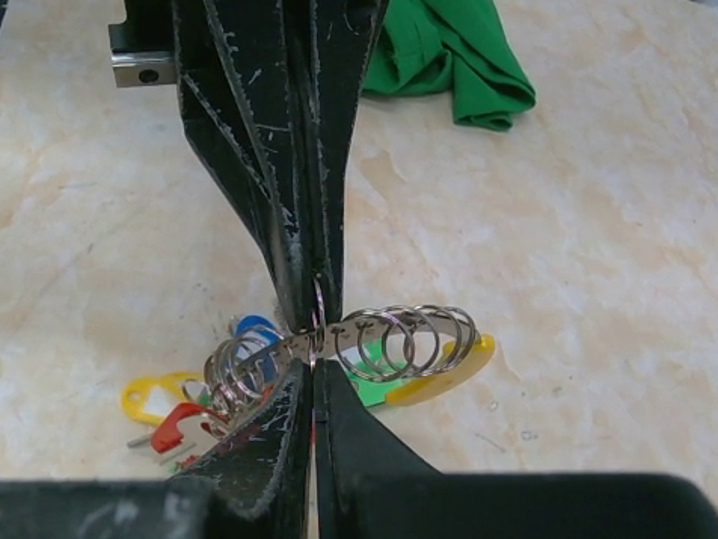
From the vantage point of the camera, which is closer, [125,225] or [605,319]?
[125,225]

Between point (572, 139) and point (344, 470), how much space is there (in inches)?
18.27

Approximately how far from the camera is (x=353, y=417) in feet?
0.335

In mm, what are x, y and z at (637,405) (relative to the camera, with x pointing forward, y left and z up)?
(369, -172, -84)

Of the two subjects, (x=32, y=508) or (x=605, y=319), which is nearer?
(x=32, y=508)

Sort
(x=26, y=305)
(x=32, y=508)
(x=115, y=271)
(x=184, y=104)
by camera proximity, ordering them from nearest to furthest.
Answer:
(x=32, y=508) < (x=184, y=104) < (x=26, y=305) < (x=115, y=271)

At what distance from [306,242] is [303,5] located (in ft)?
0.181

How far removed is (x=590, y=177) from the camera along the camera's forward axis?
471 mm

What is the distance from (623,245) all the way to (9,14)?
445mm

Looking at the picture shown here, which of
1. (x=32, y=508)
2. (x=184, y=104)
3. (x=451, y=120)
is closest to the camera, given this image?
(x=32, y=508)

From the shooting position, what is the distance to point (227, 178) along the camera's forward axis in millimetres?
179

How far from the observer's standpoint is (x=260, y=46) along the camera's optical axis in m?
0.131

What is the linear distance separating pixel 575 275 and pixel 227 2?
0.340m

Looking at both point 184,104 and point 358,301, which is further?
point 358,301

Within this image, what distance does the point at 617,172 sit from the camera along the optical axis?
1.594 ft

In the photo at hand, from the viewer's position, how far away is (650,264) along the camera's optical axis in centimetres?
44.1

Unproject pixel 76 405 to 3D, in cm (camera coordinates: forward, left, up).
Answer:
(26.1, 12.9, -6.2)

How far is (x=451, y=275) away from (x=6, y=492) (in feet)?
1.148

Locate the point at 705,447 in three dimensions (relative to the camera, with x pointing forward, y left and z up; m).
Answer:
(0.369, -0.215, -0.111)

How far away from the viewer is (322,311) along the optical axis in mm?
158

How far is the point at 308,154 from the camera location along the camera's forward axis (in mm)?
145

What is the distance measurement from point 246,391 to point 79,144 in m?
0.226

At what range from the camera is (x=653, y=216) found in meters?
0.472
